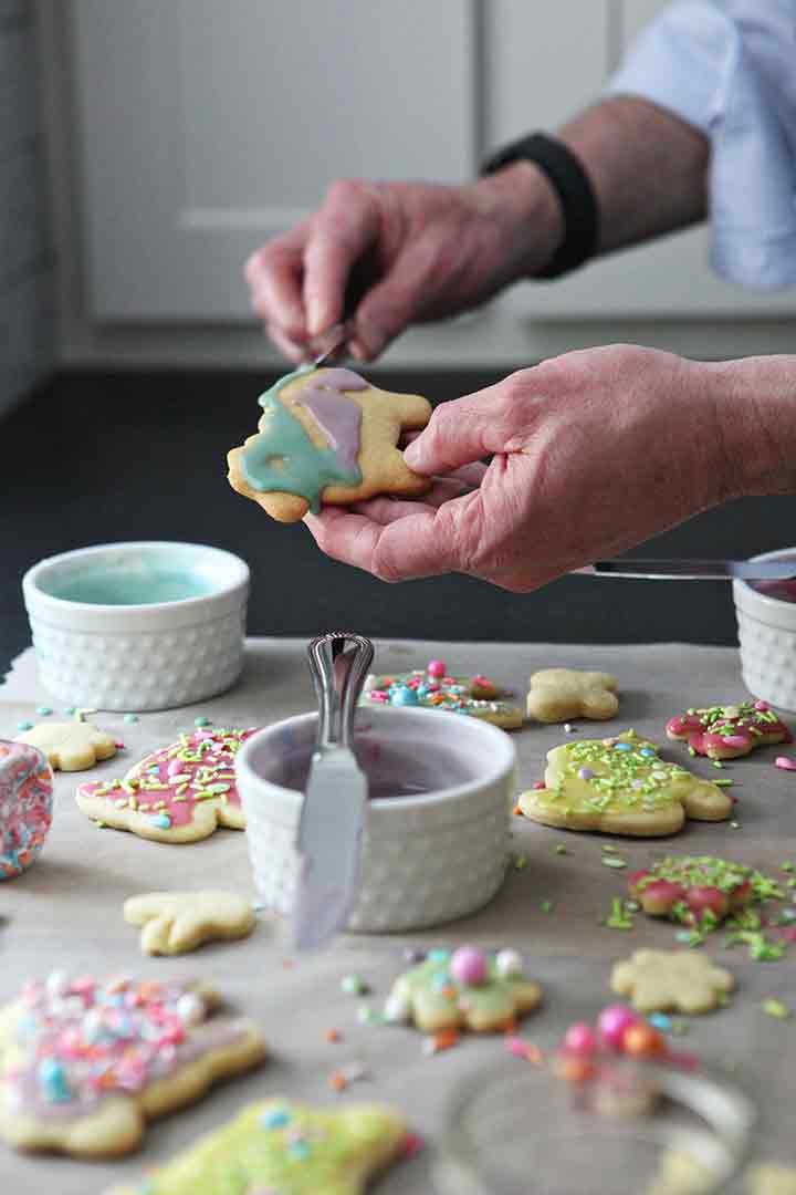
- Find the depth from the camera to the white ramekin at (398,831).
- Around 84 centimeters.
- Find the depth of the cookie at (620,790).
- Around 94 centimeters.
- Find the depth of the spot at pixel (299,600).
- Around 123 centimeters.
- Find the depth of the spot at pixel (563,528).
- Around 96 centimeters.
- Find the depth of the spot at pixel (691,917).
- Around 86 centimeters.
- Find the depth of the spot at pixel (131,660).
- Around 104 centimeters.
